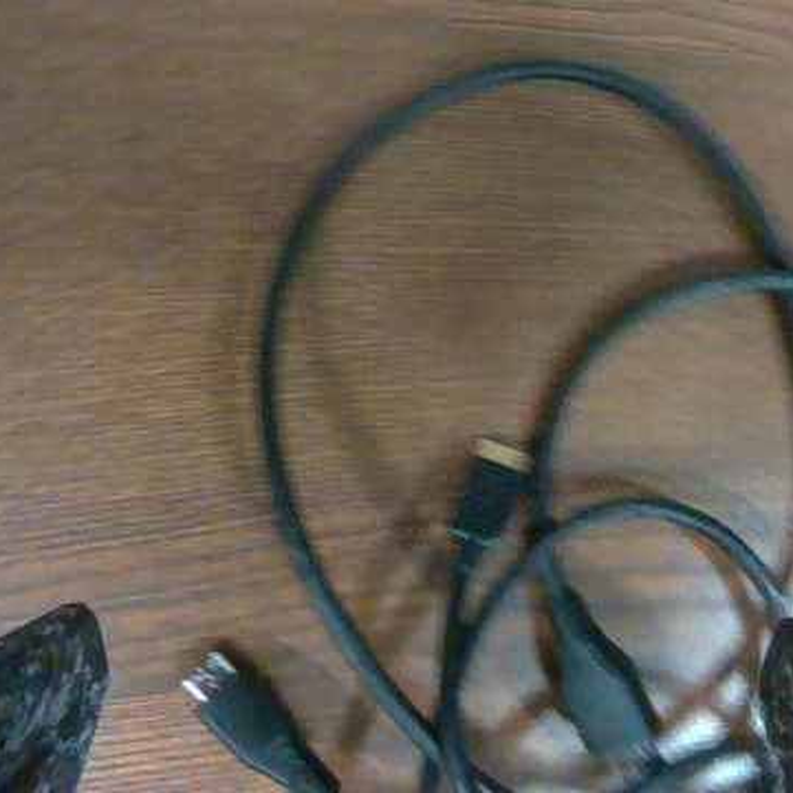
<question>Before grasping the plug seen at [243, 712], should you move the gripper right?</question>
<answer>No.</answer>
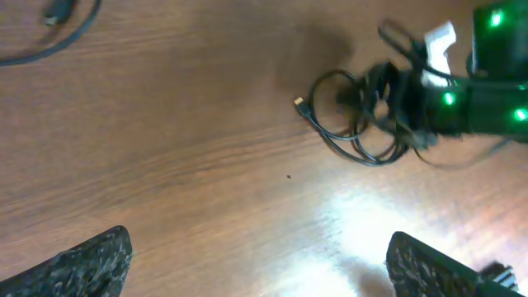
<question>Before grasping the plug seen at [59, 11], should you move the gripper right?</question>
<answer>No.</answer>
